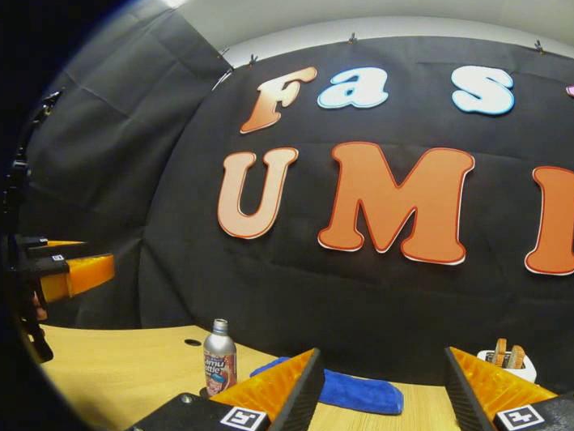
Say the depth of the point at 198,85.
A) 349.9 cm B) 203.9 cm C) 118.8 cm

C

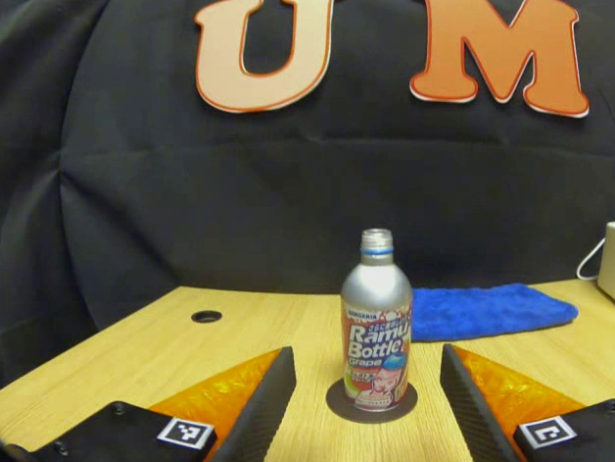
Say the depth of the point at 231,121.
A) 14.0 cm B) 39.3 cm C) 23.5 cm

B

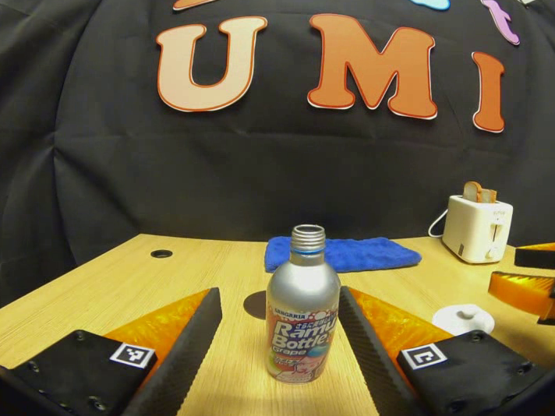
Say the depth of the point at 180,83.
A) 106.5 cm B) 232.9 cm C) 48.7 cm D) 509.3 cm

C

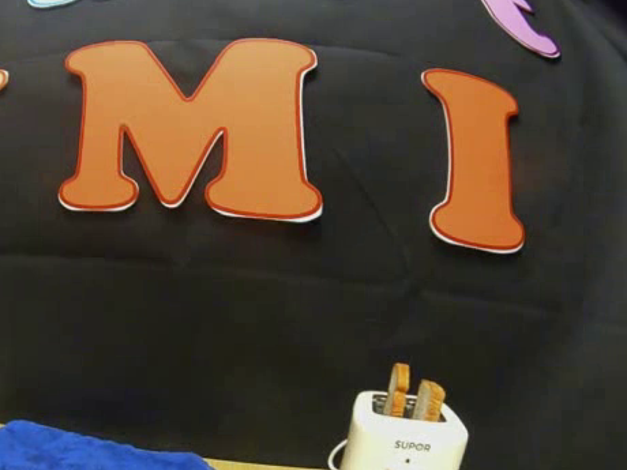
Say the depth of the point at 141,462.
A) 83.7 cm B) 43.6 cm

B

